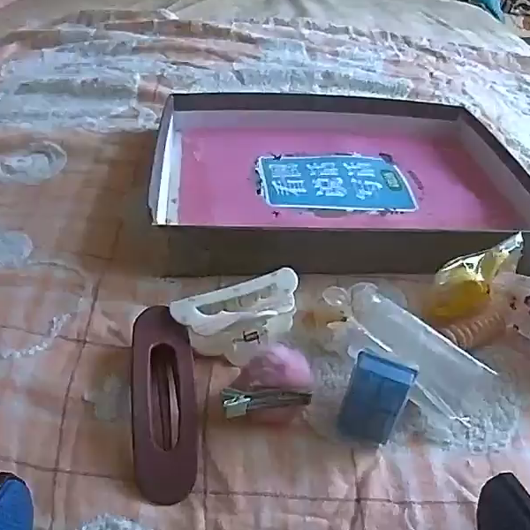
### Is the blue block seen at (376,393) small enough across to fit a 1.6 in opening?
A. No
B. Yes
B

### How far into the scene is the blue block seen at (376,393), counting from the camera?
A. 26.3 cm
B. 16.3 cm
A

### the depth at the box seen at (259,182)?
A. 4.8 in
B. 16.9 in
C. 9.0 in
B

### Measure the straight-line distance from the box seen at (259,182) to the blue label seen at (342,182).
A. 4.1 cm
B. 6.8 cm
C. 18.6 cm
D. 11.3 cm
B

